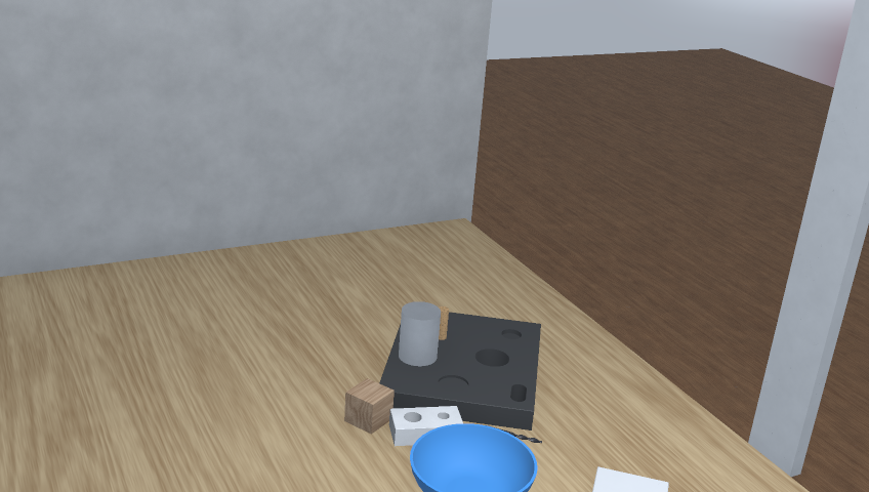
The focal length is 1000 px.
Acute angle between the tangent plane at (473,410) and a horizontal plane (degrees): 90
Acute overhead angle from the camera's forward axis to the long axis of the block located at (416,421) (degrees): 77
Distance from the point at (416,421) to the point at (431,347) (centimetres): 11
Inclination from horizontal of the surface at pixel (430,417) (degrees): 0
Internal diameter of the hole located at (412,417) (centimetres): 2
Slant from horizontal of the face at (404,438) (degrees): 90
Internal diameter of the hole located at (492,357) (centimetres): 4
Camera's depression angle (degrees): 24
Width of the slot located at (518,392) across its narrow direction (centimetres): 2
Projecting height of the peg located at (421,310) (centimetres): 6
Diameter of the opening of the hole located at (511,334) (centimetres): 3
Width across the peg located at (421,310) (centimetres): 5
